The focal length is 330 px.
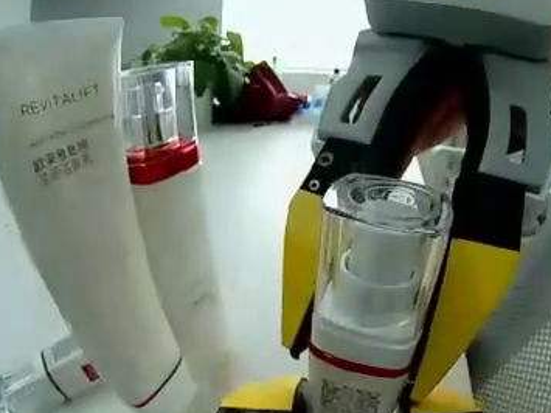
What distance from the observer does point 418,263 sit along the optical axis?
5.9 cm

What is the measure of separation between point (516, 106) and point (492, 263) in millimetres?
59

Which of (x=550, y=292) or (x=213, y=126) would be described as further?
(x=213, y=126)

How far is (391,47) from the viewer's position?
0.119 metres

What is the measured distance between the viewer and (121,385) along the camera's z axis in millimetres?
117

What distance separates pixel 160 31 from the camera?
2300 millimetres

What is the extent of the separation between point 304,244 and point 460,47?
0.100m

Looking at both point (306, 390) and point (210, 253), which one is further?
point (210, 253)

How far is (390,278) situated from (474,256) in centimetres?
3.3

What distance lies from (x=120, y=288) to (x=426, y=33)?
0.511 ft

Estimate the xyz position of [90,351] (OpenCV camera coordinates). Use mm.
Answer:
(-78, 55, 109)

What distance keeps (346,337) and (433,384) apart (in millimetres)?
34

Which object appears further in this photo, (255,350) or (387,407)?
(255,350)

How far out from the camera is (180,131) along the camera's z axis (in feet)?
0.463

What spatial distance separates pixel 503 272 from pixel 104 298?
0.429 feet

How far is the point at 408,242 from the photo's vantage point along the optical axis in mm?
59

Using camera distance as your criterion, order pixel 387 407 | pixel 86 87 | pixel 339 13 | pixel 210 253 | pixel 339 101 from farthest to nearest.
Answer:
pixel 339 13, pixel 210 253, pixel 339 101, pixel 86 87, pixel 387 407

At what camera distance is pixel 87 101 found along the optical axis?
95mm

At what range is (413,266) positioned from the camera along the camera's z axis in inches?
2.35

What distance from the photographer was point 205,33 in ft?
2.771

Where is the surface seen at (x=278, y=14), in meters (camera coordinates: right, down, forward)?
(-0.040, -1.382, 2.092)

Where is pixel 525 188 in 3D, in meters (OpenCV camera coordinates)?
(0.073, -0.007, 0.076)

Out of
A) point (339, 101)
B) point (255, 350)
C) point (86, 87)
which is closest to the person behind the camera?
point (86, 87)
